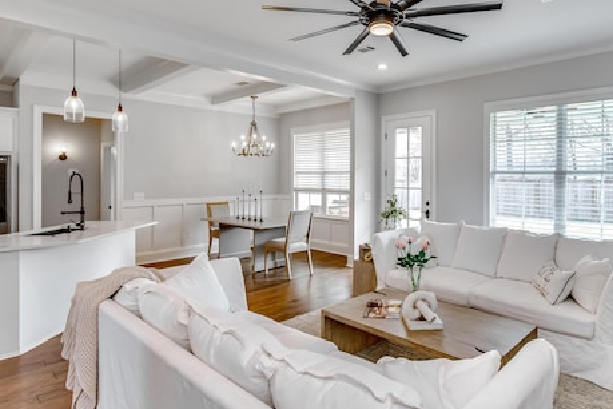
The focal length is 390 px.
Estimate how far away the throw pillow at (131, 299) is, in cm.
187.3
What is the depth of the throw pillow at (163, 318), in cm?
164.7
